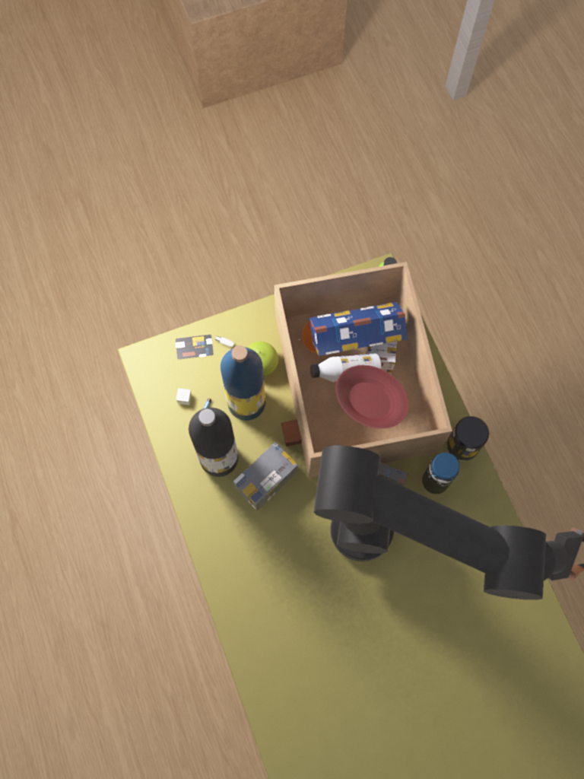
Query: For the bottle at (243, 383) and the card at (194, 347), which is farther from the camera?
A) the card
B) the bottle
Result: A)
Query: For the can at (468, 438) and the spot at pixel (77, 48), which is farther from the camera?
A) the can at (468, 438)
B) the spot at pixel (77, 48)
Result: B)
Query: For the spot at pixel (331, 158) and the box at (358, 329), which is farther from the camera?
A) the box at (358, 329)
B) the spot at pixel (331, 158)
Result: B)
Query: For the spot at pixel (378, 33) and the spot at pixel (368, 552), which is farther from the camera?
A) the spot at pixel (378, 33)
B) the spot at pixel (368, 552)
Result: A)
